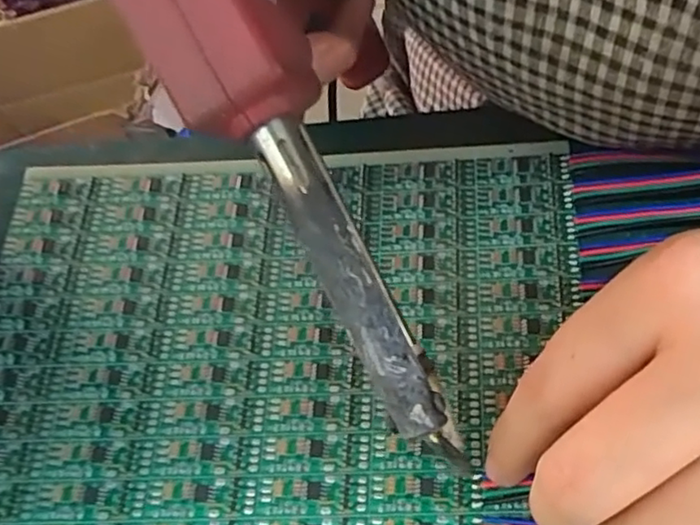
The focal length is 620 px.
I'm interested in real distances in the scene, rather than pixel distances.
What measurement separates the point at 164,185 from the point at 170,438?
0.306 feet

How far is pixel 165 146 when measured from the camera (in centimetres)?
26.0

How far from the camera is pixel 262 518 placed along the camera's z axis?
0.582ft

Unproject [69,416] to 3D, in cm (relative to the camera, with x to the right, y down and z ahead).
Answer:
(-8.4, 4.8, 20.5)

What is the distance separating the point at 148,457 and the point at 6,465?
42 millimetres

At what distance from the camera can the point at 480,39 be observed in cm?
18.7

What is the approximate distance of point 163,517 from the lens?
0.604ft

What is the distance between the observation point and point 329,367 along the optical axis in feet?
0.64

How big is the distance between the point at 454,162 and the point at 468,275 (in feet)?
0.15

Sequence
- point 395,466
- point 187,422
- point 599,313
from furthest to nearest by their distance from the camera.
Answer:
point 187,422
point 395,466
point 599,313

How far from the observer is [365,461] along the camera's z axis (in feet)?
0.59

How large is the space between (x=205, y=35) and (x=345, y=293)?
0.202 feet

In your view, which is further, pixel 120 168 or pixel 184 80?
pixel 120 168

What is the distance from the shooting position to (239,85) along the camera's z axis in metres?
0.15

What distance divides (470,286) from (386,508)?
0.07 m

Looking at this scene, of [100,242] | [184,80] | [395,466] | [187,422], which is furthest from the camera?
[100,242]

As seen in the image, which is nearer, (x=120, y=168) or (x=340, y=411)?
(x=340, y=411)

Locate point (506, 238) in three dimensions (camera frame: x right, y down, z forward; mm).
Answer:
(52, -8, 203)

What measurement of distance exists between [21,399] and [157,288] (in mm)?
52

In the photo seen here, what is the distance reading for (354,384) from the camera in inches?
7.52

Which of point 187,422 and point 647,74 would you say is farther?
point 187,422

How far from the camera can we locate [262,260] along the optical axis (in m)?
0.22

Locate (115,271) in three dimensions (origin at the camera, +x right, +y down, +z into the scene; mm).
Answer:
(-77, 5, 229)
